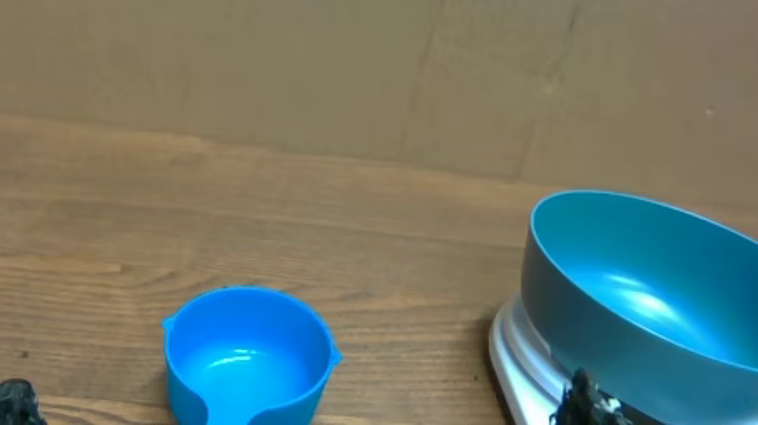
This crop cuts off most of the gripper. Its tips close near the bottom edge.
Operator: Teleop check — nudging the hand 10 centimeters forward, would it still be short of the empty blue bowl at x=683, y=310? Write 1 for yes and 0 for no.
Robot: 1
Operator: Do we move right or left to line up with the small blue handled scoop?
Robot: Left.
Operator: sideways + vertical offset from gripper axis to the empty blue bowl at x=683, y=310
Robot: Right: 25.2 centimeters and down: 14.2 centimeters.
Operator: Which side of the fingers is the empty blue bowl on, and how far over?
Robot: Right: 25.2 centimeters.
